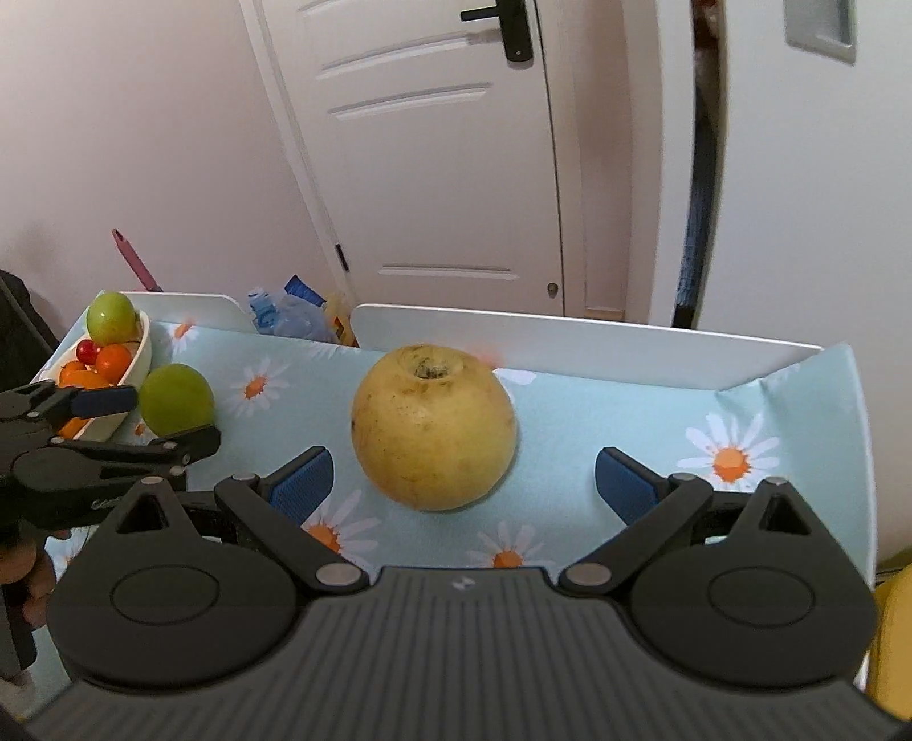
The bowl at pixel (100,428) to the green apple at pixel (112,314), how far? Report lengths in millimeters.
~117 millimeters.
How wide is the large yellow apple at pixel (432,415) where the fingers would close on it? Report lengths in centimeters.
~6.7 centimeters.
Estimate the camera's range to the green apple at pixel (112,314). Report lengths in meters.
~0.290 meters.
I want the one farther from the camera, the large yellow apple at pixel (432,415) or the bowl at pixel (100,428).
The bowl.
